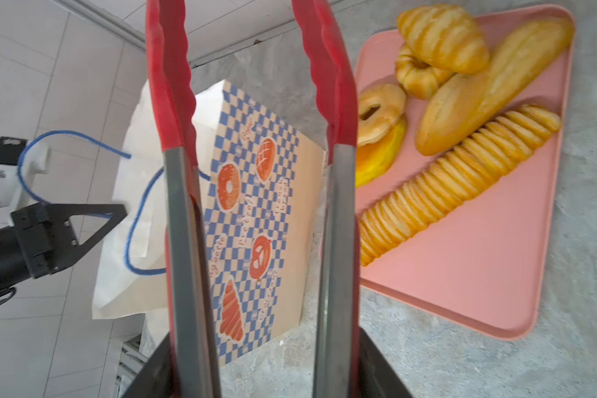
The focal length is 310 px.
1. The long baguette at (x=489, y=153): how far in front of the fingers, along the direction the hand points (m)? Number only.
0.276
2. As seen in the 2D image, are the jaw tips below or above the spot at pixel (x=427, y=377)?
above
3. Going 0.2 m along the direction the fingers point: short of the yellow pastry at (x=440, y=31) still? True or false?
true
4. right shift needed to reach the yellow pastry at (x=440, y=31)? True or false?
true
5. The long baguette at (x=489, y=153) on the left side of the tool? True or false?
false
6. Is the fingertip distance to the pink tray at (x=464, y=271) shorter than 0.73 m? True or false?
true
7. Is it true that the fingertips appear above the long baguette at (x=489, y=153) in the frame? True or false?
false
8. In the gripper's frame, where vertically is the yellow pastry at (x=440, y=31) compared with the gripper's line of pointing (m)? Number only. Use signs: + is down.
-0.051
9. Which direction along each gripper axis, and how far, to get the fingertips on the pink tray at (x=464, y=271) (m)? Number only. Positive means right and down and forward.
(0.243, 0.198, 0.230)
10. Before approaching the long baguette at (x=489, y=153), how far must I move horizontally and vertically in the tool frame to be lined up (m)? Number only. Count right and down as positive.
(0.263, 0.069)
